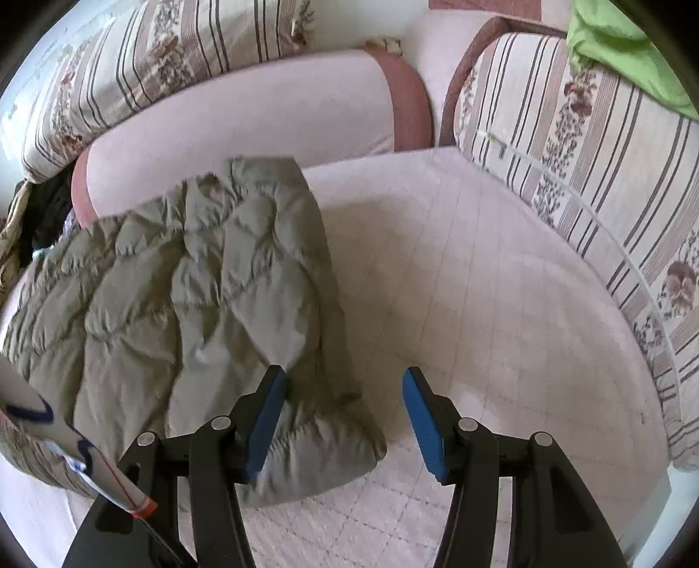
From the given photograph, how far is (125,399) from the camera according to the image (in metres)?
0.125

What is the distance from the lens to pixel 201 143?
1.170 ft

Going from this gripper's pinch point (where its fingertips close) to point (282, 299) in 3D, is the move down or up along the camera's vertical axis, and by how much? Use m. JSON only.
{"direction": "up", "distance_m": 0.038}

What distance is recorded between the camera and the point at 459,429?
0.069 metres

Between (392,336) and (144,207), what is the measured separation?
303 mm

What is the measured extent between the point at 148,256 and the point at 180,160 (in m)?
0.301

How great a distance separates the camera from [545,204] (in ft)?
1.007

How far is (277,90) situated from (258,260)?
378 mm

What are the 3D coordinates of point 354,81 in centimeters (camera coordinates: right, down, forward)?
(1.5, -39.9, 36.5)

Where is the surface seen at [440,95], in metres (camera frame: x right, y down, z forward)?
(0.192, -0.420, 0.401)

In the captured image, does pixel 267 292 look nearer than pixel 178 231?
Yes

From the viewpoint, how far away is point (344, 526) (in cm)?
15.4

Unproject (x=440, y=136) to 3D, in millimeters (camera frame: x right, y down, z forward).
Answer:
(201, -353, 469)

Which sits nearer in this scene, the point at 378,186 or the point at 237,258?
the point at 237,258

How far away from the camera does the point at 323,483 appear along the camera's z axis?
0.127 metres

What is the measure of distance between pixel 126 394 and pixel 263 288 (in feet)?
0.413

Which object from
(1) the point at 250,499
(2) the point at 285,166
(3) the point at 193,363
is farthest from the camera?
(2) the point at 285,166

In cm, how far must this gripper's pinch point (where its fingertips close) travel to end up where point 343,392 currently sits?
2.4

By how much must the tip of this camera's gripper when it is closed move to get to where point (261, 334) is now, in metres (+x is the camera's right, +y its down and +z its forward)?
(-0.053, -0.017, 0.029)

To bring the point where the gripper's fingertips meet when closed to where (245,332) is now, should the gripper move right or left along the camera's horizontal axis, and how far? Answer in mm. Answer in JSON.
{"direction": "left", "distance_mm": 64}

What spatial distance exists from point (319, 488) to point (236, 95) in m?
0.540

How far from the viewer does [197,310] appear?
0.167m

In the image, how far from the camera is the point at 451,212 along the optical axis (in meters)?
0.349

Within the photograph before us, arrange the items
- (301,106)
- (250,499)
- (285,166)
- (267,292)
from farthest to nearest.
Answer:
(301,106) → (285,166) → (267,292) → (250,499)

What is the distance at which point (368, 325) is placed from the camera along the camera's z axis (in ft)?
0.838

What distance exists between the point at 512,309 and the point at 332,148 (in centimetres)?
39.7

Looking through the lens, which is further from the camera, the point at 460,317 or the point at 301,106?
the point at 301,106
